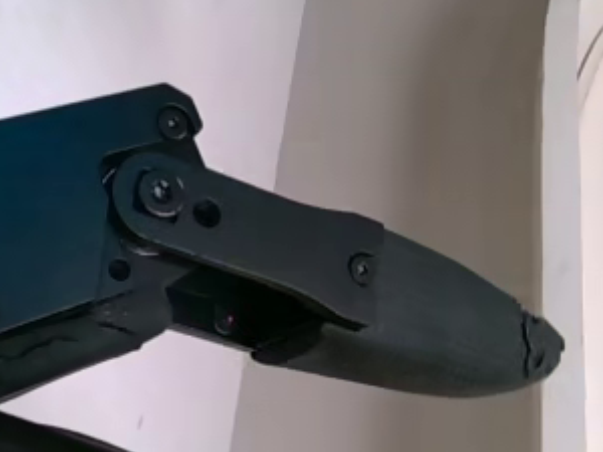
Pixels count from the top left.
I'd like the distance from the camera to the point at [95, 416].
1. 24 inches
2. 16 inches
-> 2. 16 inches
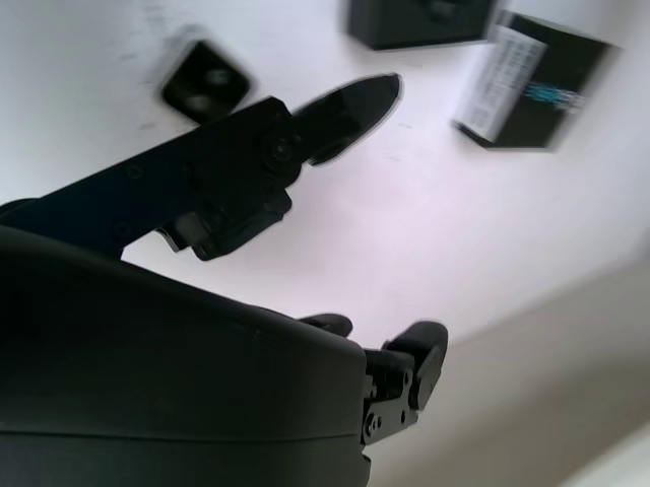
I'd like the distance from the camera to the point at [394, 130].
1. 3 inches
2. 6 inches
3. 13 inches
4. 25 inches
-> 3. 13 inches
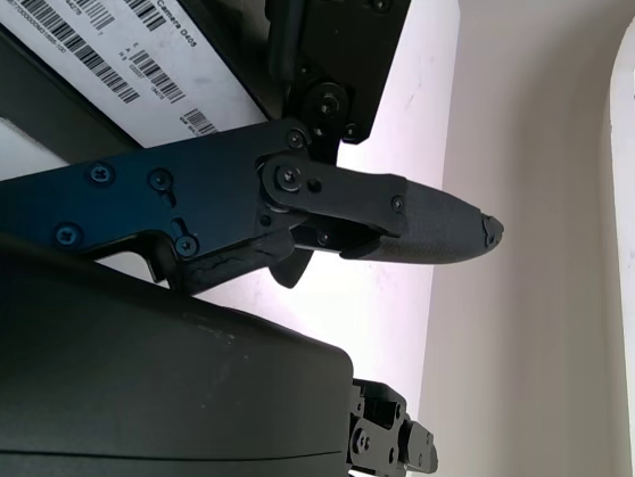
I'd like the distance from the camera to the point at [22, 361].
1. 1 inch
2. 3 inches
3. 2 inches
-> 3. 2 inches
